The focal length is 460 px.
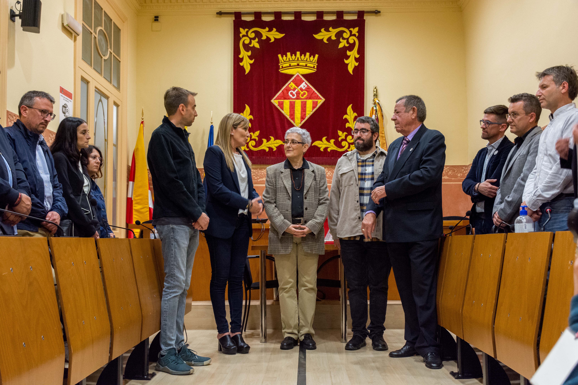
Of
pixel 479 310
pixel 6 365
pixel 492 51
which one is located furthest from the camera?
pixel 492 51

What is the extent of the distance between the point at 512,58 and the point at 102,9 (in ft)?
14.4

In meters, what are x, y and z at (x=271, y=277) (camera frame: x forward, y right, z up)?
(4.16, -0.16, -0.77)

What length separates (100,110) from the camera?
5141 millimetres

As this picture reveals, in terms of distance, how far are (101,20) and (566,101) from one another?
15.4ft

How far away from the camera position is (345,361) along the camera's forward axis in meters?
2.70

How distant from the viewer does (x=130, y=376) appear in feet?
7.70

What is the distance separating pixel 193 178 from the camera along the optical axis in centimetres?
261

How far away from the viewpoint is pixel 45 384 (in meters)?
1.41

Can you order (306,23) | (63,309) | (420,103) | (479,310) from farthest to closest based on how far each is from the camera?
(306,23), (420,103), (479,310), (63,309)

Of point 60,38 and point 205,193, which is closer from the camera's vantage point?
point 205,193

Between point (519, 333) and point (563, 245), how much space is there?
398 mm

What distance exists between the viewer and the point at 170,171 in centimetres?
247

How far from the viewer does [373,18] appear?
20.1ft

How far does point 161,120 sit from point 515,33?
13.9 ft

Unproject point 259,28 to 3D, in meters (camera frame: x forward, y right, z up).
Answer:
(6.08, -0.39, 2.17)

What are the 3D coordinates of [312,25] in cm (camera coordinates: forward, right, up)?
(605, 31, 220)

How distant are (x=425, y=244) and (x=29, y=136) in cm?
234

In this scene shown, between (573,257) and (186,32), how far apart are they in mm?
5727

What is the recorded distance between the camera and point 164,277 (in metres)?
2.86

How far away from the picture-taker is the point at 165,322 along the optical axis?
8.00 feet
